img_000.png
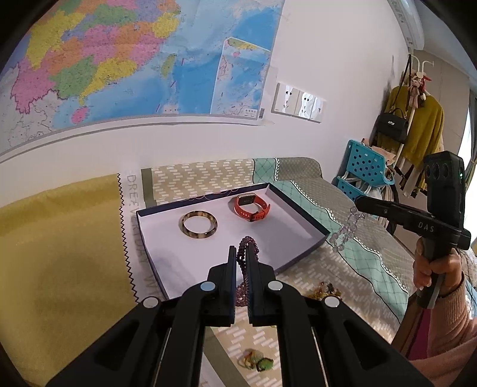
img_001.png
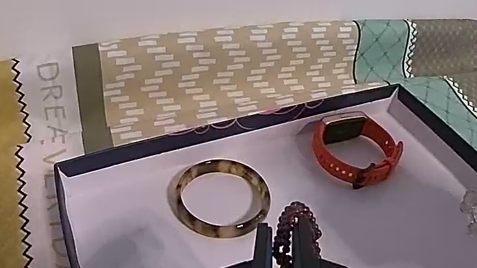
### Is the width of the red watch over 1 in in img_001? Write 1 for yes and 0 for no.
1

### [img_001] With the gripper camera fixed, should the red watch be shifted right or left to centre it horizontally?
Left.

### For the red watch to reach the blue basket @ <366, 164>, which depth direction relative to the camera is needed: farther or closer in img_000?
Farther.

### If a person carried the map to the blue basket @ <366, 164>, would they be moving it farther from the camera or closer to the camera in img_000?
Farther.

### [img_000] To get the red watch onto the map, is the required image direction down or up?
Up.

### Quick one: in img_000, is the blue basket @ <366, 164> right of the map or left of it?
Right.

